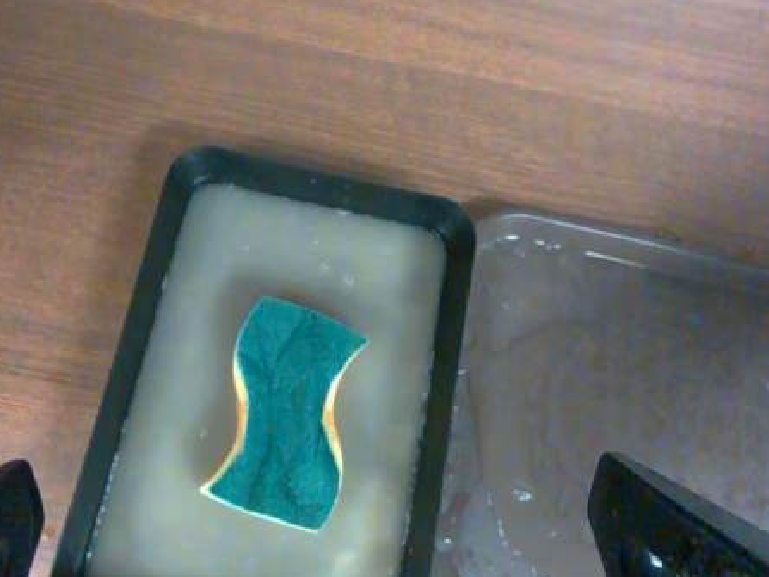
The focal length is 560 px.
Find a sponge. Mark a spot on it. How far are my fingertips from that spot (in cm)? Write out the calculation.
Where the fingertips would meet: at (314, 488), depth ≈ 9.5 cm
Sponge: at (286, 412), depth ≈ 30.6 cm
Forward = object depth − fingertip depth = 30.6 − 9.5 = 21.1 cm
Right of the fingertips ≈ -1.8 cm
Down from the fingertips ≈ 3.3 cm
Total distance = √(forward² + right² + down²) = √(21.1² + (-1.8)² + 3.3²) = 21.4 cm
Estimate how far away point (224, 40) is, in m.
0.407
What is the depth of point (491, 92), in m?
0.416
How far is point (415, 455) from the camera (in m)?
0.336
